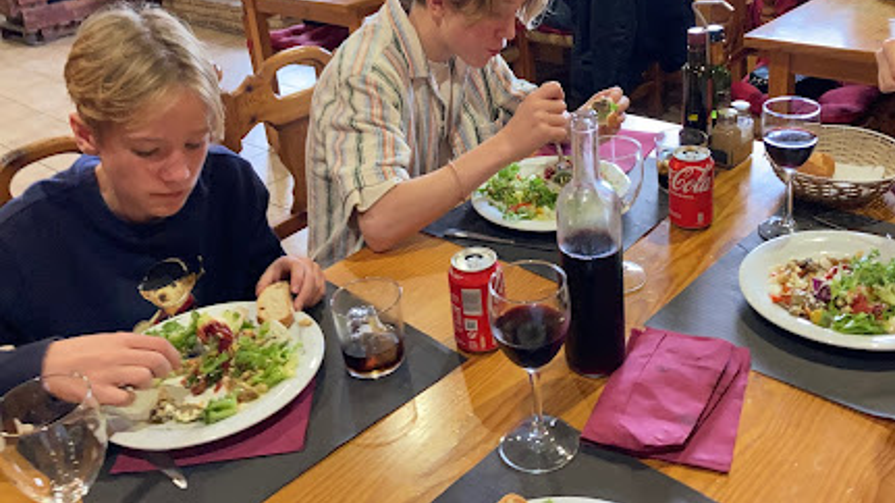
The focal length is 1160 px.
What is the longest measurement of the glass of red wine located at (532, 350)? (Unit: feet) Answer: It's 0.7 feet long.
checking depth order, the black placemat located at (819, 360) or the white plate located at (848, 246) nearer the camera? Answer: The black placemat is closest.
